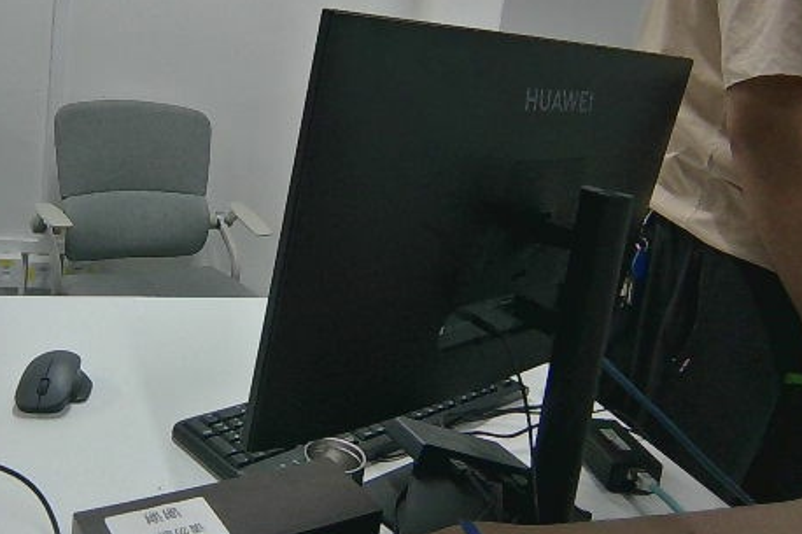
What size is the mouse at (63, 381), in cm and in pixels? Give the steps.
Actual size ≈ 7.7 cm
Edge pixels: (20, 381), (91, 381)
Apparent size = 91 - 20 = 71 px
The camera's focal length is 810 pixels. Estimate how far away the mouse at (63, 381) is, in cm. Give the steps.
Distance from the camera = focal length × actual size / apparent size = 810 × 7.7 / 71 = 87.8 cm
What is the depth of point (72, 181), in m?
2.16
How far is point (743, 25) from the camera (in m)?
0.98
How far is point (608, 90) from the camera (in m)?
0.73
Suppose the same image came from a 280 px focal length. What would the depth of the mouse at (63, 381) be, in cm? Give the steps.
Distance from the camera = focal length × actual size / apparent size = 280 × 7.7 / 71 = 30.4 cm
